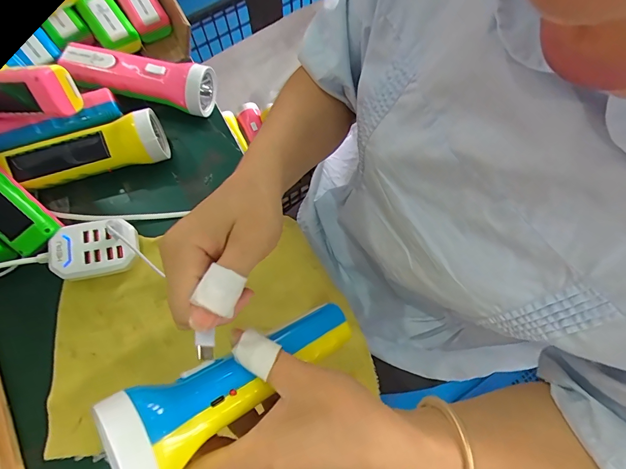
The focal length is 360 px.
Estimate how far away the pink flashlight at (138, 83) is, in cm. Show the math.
Opposite edges: (61, 56), (216, 94)
Real size: about 18.1 cm
Size in pixels = sqrt((216 - 61)^2 + (94 - 56)^2) = 160 px
Depth = focal length * real size / size in pixels = 360 * 18.1 / 160 = 40.7 cm
